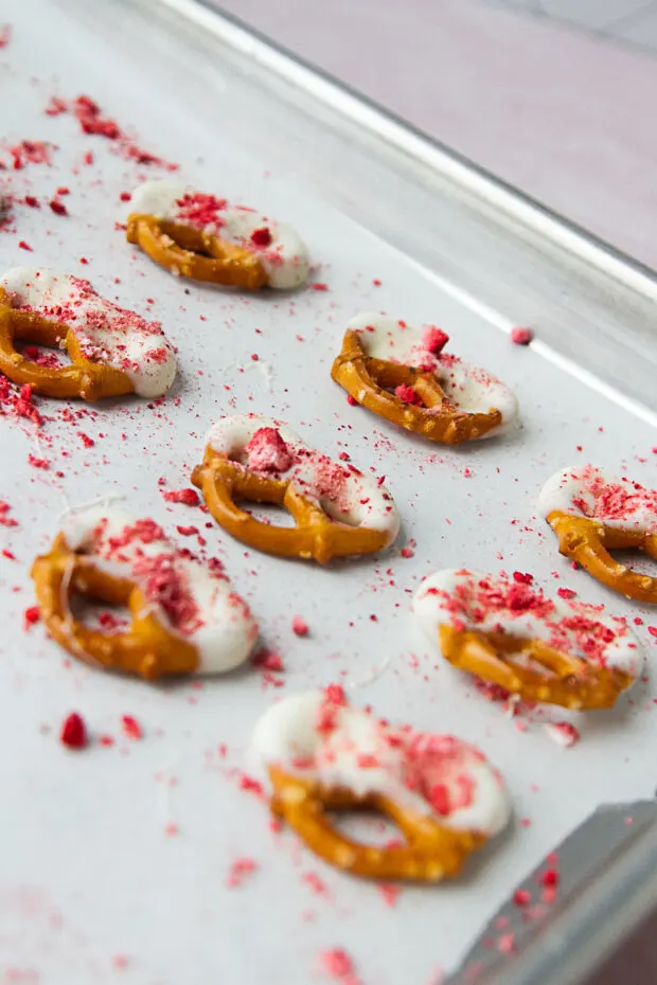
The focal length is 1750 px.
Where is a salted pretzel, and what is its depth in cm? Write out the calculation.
Position in the image: (380, 783)
Opposite edges: (255, 734), (495, 834)
Span in pixels = sqrt((495 - 255)^2 + (834 - 734)^2) = 260 px
Actual span ≈ 4.8 cm
Depth = focal length * actual span / span in pixels = 1750 * 4.8 / 260 = 32.3 cm
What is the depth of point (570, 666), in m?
0.35
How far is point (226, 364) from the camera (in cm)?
42.2
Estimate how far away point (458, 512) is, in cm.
39.8
